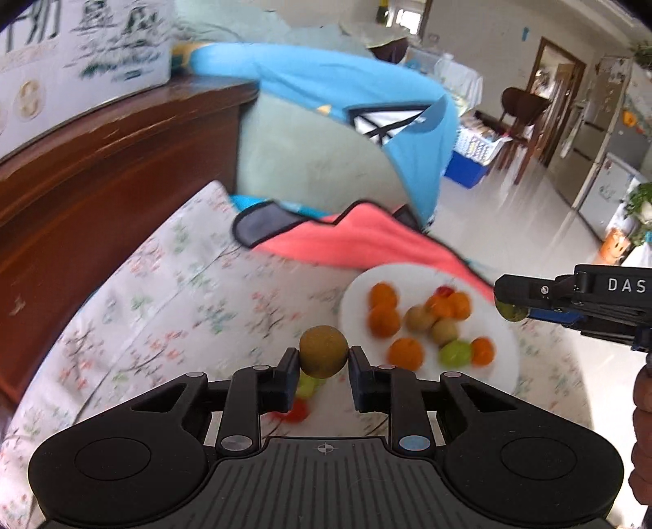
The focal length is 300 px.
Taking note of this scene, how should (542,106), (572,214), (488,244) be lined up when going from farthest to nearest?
(572,214) → (542,106) → (488,244)

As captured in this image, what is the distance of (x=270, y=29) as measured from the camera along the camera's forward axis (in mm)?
712

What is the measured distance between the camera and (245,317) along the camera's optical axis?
0.283m

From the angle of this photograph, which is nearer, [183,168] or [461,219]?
[183,168]

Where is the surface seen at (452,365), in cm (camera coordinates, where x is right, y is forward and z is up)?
(12.0, 26.5, -8.0)

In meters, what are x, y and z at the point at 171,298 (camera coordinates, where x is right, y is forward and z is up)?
(-0.159, 0.284, -0.017)

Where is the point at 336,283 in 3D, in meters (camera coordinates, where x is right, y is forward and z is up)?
(0.011, 0.346, -0.003)

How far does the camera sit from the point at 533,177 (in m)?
2.685

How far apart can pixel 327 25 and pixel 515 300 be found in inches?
60.82

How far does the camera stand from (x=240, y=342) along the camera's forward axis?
26.1 cm

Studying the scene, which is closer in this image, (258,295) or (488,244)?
(258,295)

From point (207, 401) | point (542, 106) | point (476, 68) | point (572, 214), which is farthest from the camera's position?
point (476, 68)

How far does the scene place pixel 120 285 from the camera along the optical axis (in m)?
0.242

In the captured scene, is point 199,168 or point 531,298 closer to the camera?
point 531,298

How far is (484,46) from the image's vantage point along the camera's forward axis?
9.747 feet

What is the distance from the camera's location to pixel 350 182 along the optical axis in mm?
436

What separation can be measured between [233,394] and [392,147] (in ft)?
1.268

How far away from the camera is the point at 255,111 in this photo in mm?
402

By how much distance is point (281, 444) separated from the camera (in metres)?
0.060

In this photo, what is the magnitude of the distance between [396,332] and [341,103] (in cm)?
30.5

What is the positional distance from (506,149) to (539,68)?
2.637m

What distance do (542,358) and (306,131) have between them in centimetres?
45.3

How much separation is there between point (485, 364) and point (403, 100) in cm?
33.6
